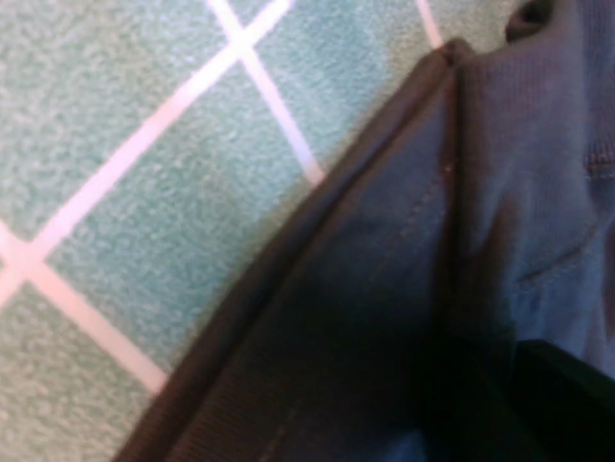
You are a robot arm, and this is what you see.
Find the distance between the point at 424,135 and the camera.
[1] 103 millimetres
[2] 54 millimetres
[1] 103 millimetres
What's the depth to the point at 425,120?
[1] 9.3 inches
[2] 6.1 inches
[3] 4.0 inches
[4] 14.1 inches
[3] 4.0 inches
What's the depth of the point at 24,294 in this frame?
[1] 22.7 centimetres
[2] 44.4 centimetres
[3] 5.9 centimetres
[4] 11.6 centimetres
[3] 5.9 centimetres
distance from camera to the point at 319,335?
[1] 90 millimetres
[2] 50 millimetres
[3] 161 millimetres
[1] 90 millimetres
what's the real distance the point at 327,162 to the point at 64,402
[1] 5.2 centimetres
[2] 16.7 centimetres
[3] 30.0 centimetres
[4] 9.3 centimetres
[1] 5.2 centimetres
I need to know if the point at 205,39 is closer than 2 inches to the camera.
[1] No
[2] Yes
[1] No
